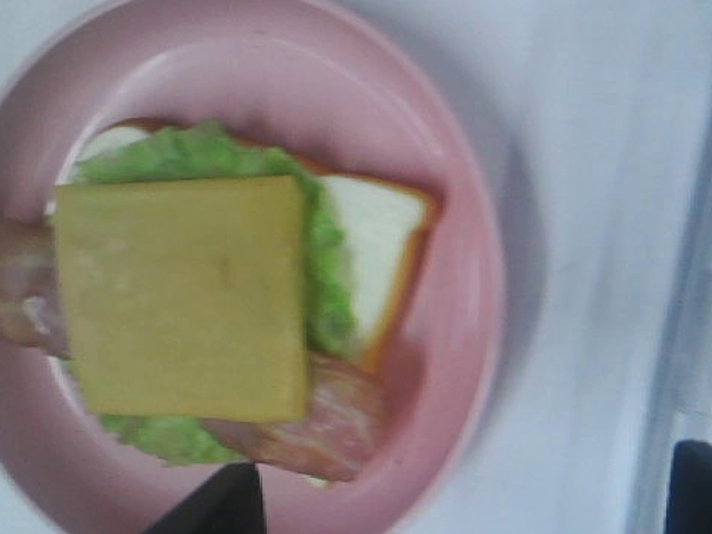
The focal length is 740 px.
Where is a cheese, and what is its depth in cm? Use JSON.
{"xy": [180, 275], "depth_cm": 24.4}
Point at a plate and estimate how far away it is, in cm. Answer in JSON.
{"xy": [279, 64], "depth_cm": 25.0}
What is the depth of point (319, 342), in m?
0.241
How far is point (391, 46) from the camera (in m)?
0.220
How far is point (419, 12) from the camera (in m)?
0.247
